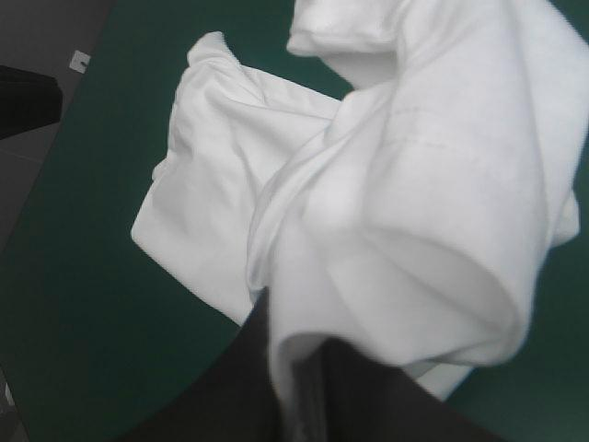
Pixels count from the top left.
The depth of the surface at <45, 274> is 58.4 centimeters.
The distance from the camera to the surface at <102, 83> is 62.0 centimeters.
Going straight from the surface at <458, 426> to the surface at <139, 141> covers 52.0 centimeters.
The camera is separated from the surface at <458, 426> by 6.2 centimeters.
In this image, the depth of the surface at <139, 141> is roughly 53.1 centimeters.
